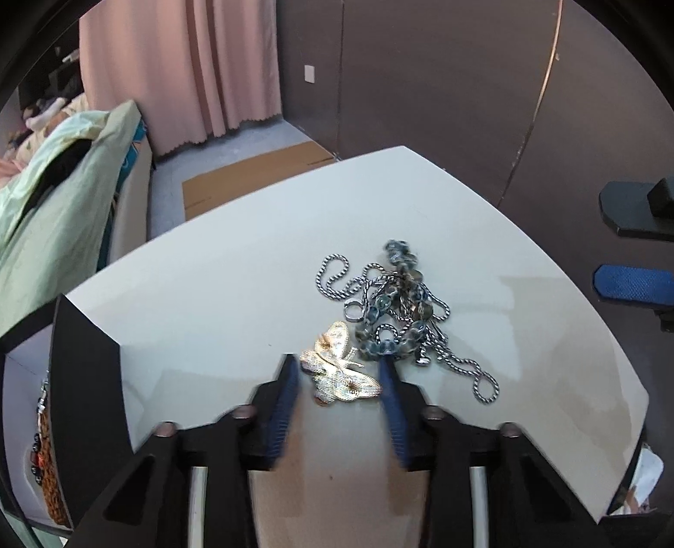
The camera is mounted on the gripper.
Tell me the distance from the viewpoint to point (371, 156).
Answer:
About 24.6 centimeters
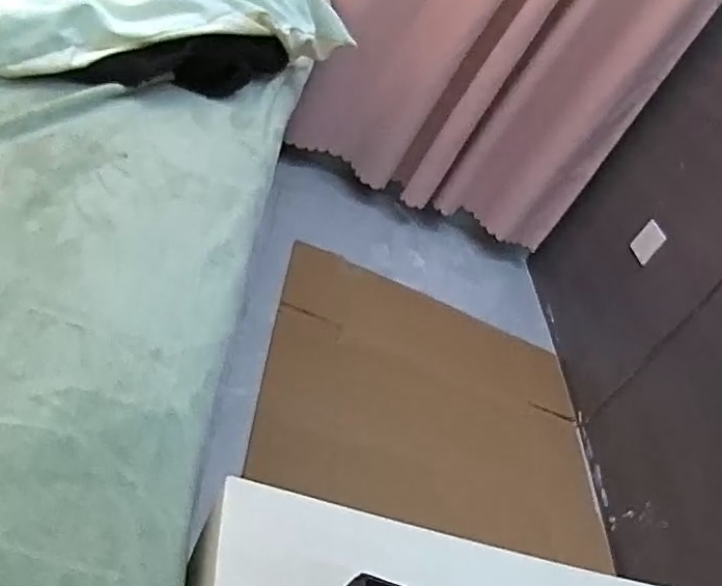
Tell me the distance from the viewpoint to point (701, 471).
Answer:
About 93.2 centimeters
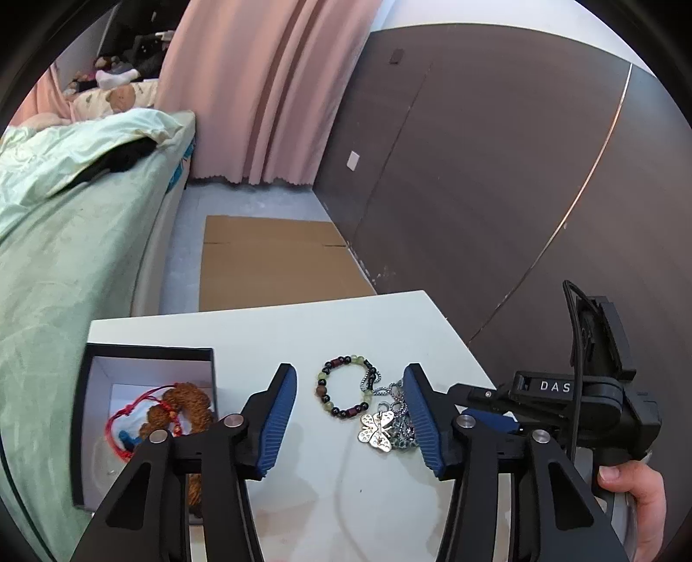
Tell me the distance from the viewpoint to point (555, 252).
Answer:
About 46.8 centimeters
